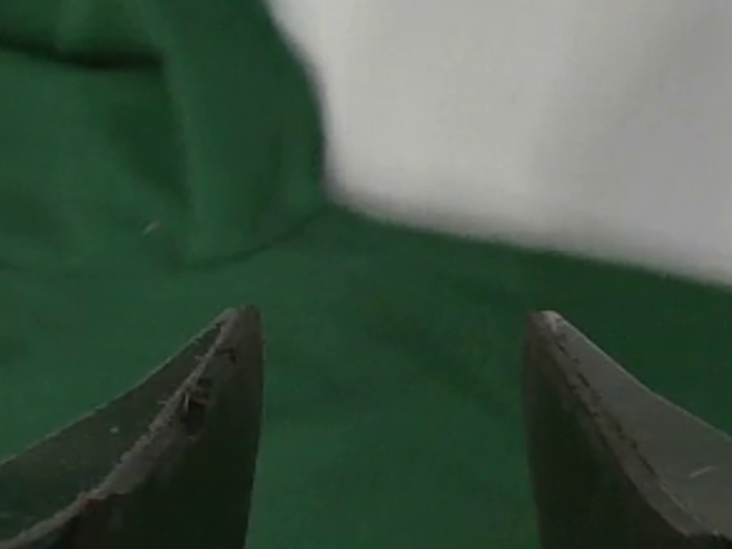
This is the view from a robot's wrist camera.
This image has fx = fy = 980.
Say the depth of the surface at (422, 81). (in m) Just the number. 0.267
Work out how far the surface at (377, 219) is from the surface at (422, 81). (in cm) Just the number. 4.0
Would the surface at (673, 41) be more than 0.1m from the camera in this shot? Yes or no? Yes
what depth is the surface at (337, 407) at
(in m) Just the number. 0.278
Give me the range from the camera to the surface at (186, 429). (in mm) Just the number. 101
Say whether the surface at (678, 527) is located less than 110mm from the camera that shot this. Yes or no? Yes
